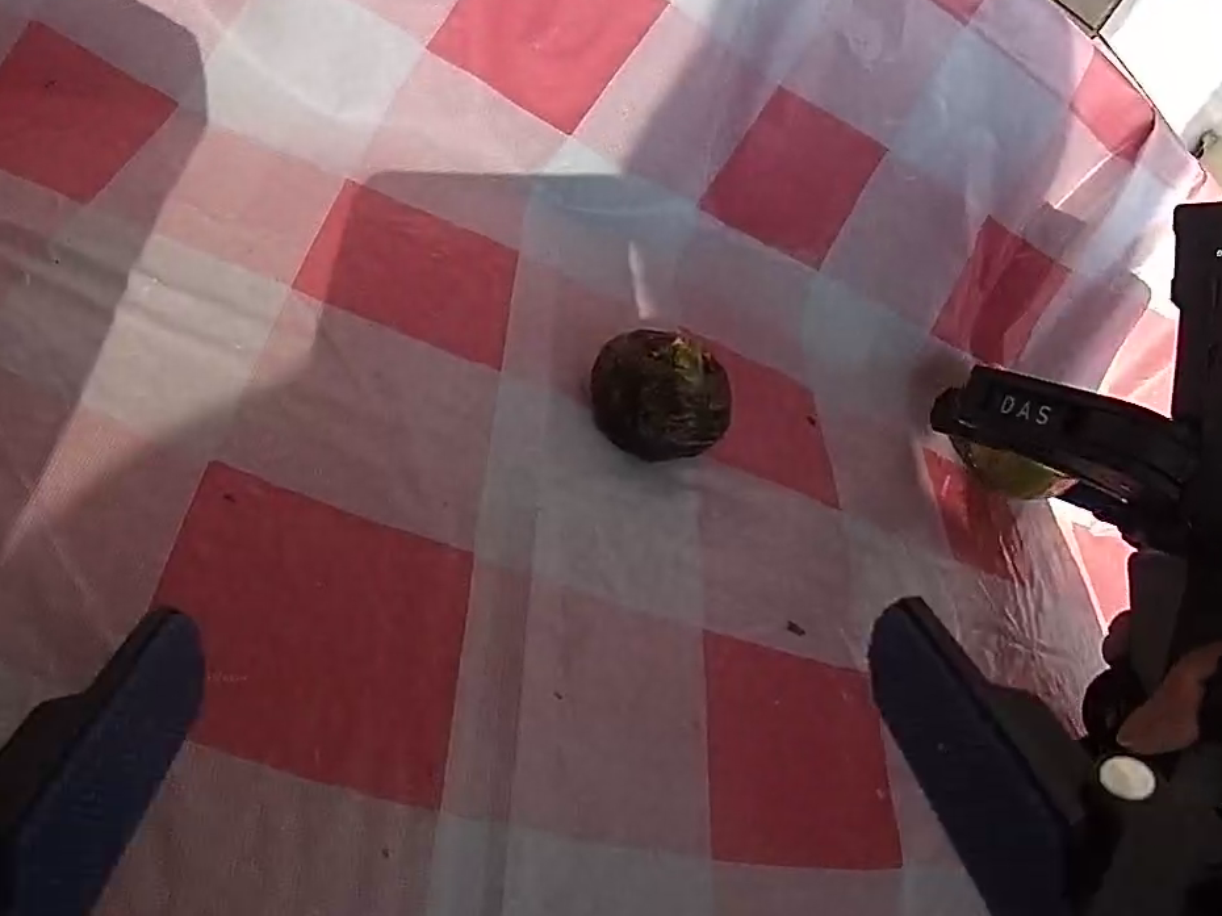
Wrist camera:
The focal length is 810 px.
Please report the distance between the lens and the shrivelled fruit at (657, 389). No need to be exact.
=> 202 millimeters.
open gripper how much for the shrivelled fruit at (657, 389)? No need to be exact.
=> 38 millimeters.
